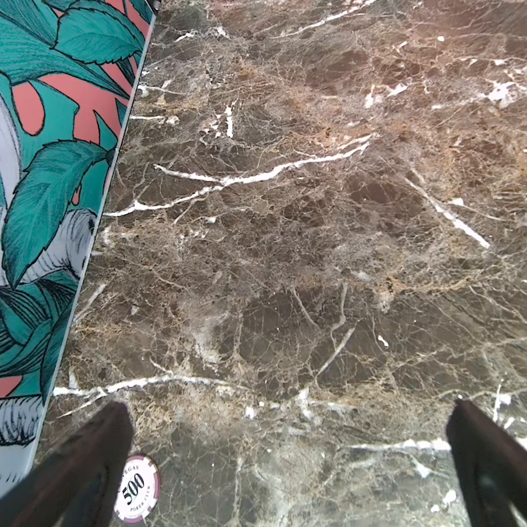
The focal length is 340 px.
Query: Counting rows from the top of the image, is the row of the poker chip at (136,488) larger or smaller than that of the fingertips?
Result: larger
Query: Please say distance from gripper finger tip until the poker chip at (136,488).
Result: 23.6 centimetres
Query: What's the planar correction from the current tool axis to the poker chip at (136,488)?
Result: 11.4 centimetres left and 19.1 centimetres down
